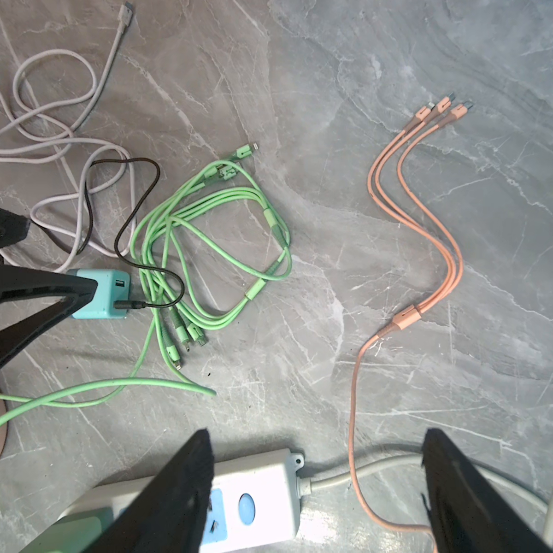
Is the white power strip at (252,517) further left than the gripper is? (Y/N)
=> Y.
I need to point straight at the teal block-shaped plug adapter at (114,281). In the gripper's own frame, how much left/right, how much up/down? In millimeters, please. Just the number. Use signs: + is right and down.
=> [-175, +46]
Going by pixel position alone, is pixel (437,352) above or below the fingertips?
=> Above.
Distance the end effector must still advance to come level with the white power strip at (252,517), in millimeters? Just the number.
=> 68
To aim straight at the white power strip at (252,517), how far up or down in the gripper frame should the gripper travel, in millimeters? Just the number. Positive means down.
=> +176
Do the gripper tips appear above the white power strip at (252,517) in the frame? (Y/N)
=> Y.
